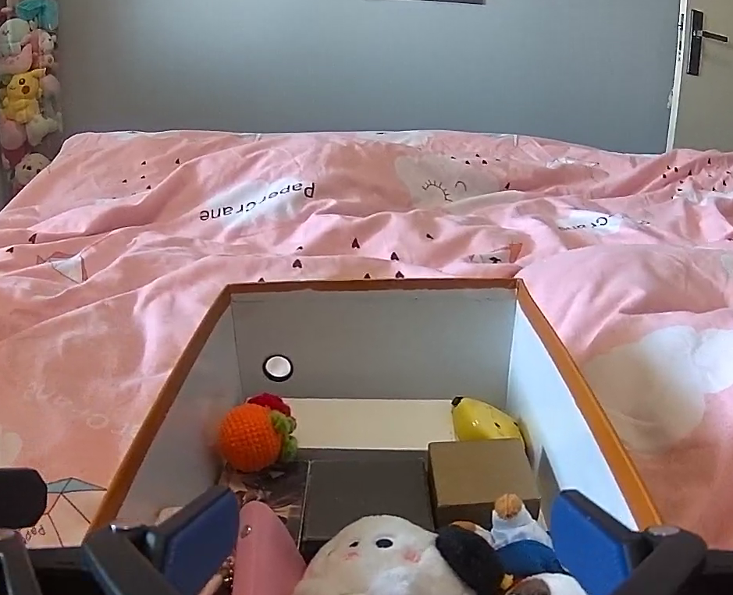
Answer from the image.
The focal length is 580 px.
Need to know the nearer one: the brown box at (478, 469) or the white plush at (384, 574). white plush
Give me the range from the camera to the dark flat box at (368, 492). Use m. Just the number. 0.329
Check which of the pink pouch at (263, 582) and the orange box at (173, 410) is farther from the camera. orange box
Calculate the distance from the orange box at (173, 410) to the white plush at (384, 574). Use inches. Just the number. 5.3
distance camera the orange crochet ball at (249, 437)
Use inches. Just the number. 13.8
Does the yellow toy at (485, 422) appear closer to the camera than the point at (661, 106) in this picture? Yep.
